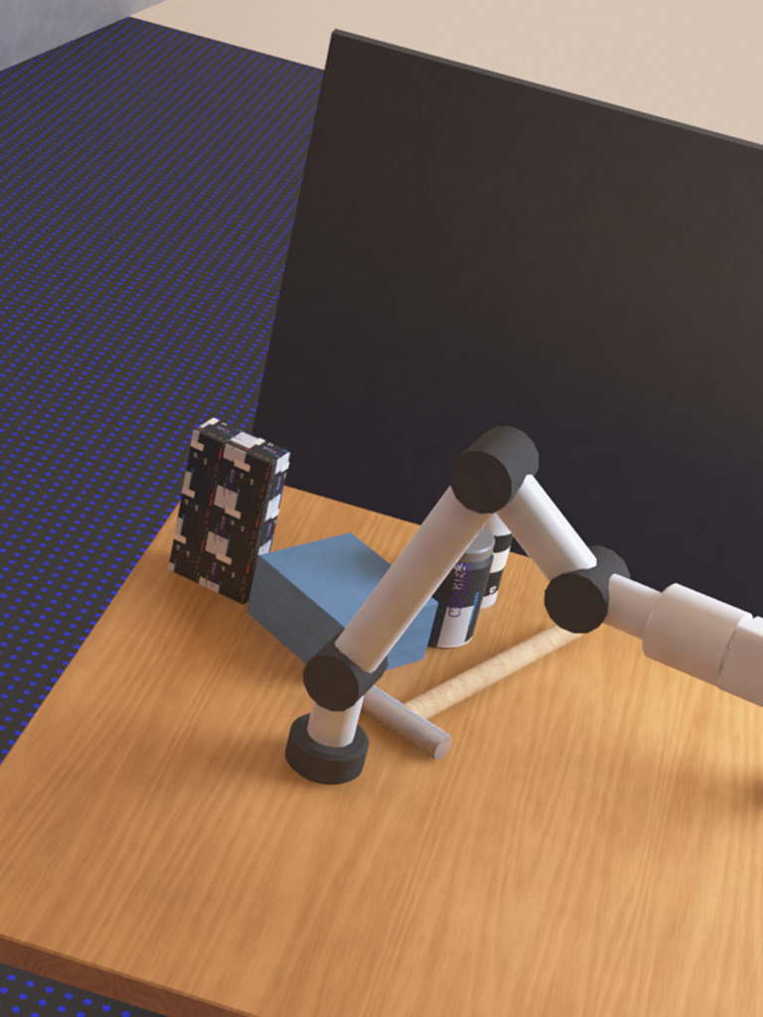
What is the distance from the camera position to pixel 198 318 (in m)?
5.03

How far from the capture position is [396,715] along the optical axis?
211.7 cm

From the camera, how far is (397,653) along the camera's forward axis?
2.22 m

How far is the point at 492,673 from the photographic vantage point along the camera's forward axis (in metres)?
2.22

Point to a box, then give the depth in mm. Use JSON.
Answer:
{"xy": [228, 508], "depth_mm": 2237}

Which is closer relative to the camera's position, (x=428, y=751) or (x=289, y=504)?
(x=428, y=751)

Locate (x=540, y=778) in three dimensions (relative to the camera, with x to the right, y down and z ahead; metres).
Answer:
(0.155, 0.263, 2.114)

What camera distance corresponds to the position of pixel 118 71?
20.933ft

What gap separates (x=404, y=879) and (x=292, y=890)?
0.11 meters

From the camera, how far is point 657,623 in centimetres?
184.5

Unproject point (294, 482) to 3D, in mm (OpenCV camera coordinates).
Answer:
(-115, -35, 2859)

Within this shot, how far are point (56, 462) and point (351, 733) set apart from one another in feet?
7.84

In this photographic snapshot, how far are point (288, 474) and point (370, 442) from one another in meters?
0.12

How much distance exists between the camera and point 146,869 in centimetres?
187.6

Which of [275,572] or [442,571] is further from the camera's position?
[275,572]

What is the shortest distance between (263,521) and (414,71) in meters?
0.66

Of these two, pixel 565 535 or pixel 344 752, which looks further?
pixel 344 752

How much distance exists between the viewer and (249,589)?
89.45 inches
